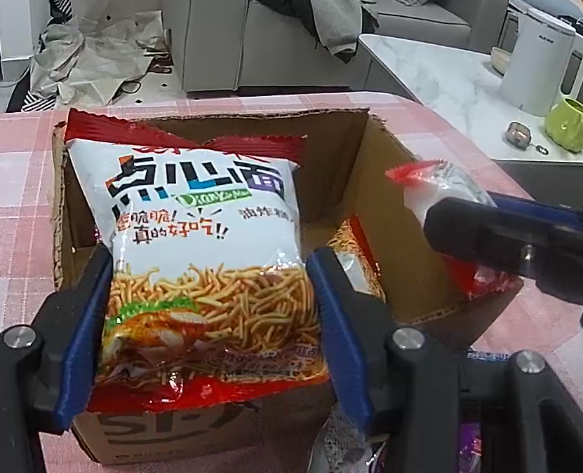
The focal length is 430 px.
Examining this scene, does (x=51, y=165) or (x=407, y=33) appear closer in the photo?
(x=51, y=165)

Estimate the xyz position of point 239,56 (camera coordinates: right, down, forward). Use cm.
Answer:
(-17.9, -64.8, 146.0)

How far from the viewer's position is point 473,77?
1.278 m

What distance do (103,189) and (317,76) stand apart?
156.9cm

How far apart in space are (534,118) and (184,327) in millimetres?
1301

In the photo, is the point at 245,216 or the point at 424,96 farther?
the point at 424,96

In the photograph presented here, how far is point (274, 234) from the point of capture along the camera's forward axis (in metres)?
0.125

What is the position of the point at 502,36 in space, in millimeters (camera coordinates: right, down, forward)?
(1229, -1015, 2024)

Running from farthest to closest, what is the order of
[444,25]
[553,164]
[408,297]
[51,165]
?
[444,25] → [553,164] → [51,165] → [408,297]

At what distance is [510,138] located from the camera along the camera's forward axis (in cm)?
95.0

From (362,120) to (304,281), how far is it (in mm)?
257

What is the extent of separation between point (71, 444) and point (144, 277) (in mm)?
206

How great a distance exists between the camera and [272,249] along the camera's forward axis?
121 mm

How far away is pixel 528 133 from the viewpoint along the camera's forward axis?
94.0 cm

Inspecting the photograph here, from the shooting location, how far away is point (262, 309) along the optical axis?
114 millimetres

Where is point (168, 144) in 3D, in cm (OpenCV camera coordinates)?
(-4.0, -3.0, 13.5)

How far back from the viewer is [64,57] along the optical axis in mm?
1702

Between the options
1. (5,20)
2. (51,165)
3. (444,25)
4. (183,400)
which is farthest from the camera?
(444,25)

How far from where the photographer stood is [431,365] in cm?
7.9

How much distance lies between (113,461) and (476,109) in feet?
3.731

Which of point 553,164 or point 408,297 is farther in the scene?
point 553,164

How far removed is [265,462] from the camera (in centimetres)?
26.1

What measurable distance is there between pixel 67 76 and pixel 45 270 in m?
1.661
